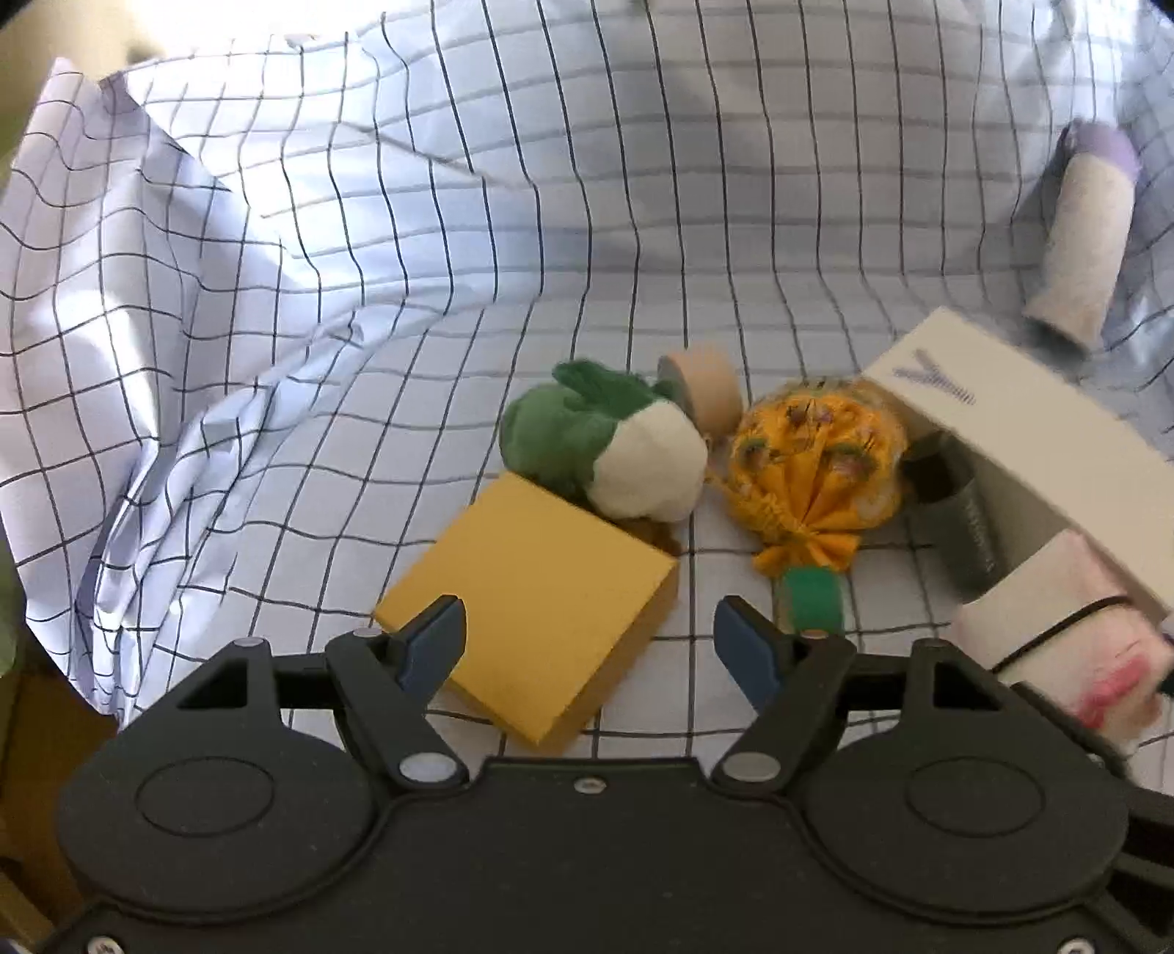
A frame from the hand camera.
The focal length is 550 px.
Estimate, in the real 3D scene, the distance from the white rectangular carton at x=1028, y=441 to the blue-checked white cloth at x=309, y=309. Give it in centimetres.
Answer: 44.4cm
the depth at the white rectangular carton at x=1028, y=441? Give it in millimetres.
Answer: 175mm
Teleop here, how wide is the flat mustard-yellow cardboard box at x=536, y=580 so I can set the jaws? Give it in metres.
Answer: 0.087m
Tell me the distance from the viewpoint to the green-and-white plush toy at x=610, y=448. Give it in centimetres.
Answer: 20.7cm
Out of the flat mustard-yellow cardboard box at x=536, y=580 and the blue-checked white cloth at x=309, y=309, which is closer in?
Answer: the flat mustard-yellow cardboard box
